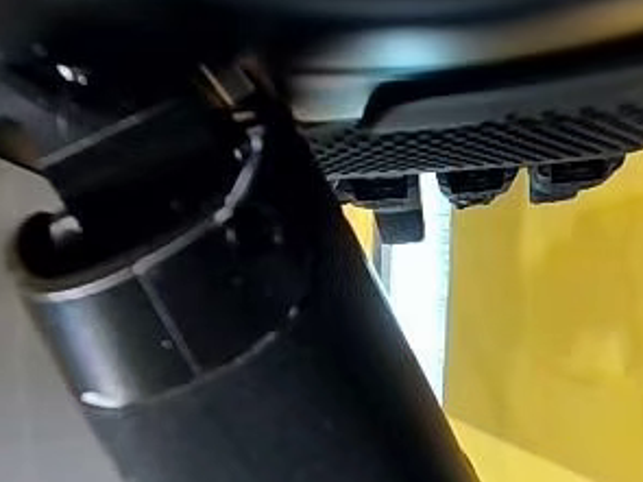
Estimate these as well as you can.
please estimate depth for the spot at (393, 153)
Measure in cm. The spot at (393, 153) has a depth from the camera of 8.9 centimetres.
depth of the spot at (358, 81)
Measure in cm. The camera sees the spot at (358, 81) at a depth of 6.4 centimetres.
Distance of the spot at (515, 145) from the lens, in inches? Looking through the camera, the spot at (515, 145) is about 3.3 inches away.
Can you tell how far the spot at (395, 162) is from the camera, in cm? Seen from the camera, the spot at (395, 162) lies at a depth of 9.3 centimetres.
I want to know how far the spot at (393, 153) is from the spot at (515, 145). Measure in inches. A straight line from the spot at (393, 153) to the spot at (515, 145) would be 0.6 inches long.
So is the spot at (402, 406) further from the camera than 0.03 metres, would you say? yes
